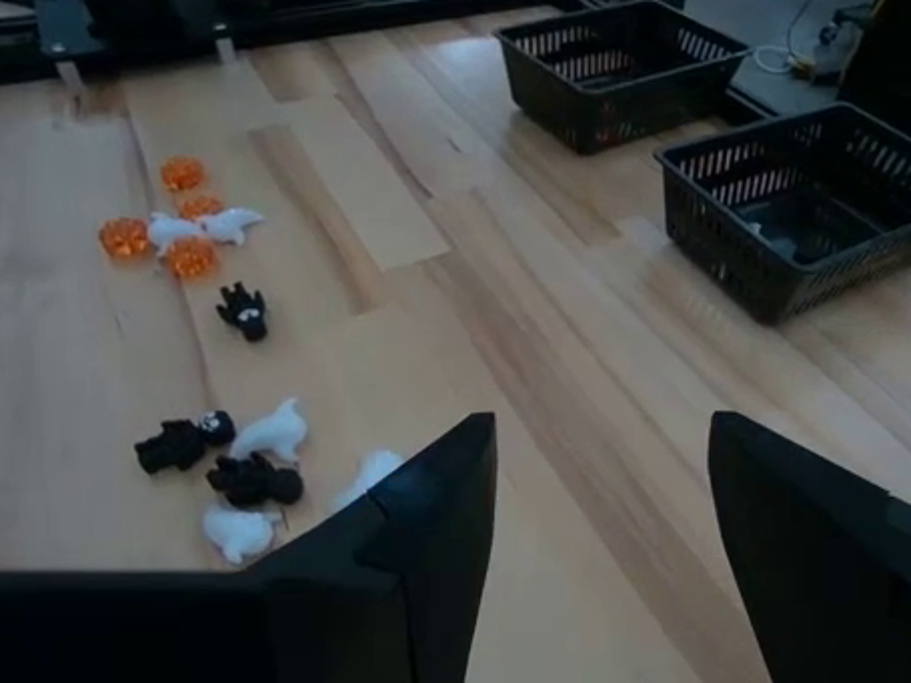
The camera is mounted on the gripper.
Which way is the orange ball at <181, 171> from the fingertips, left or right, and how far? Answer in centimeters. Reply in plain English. To line the gripper up with the orange ball at <181, 171>, it needs to move 22.6 centimeters left.
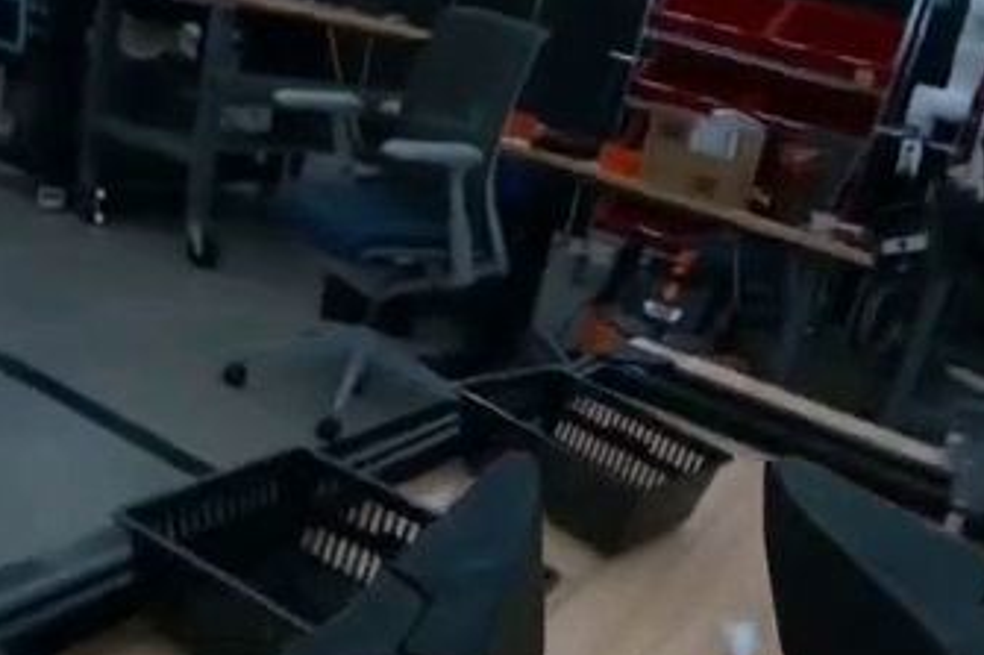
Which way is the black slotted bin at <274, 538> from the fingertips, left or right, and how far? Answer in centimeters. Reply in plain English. To line the gripper up with the black slotted bin at <274, 538>, it needs to move 17.0 centimeters left.
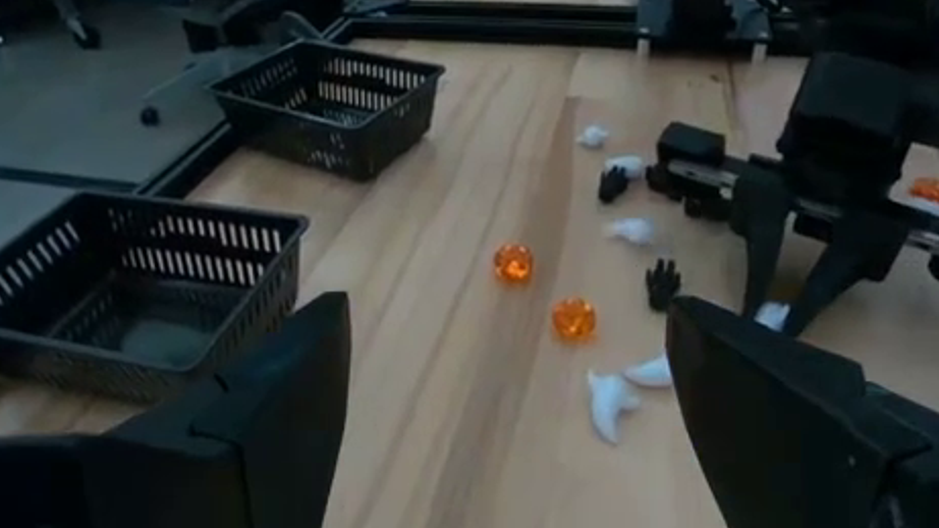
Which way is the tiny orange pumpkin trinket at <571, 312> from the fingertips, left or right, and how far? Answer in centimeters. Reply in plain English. To line the gripper up with the tiny orange pumpkin trinket at <571, 312>, it needs to move 3.8 centimeters right.
